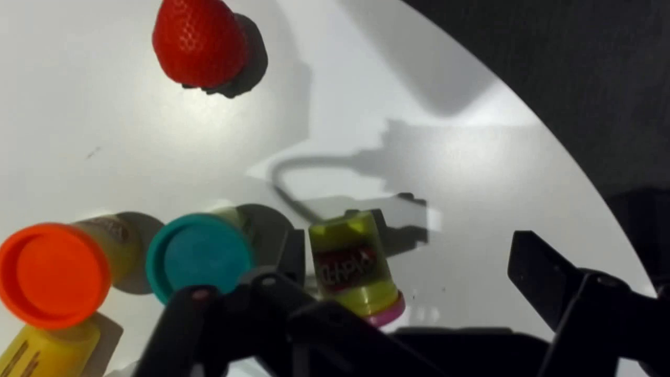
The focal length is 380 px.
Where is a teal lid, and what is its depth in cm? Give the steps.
Location: (199, 254)
Edge pixels: (146, 264), (250, 246)
Size in pixels = sqrt((250 - 146)**2 + (264 - 246)**2) = 106 px
Real size ~ 5.0 cm
Distance = focal length * real size / size in pixels = 380 * 5.0 / 106 = 17.9 cm
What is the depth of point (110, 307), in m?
0.243
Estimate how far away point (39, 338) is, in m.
0.206
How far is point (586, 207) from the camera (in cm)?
23.9
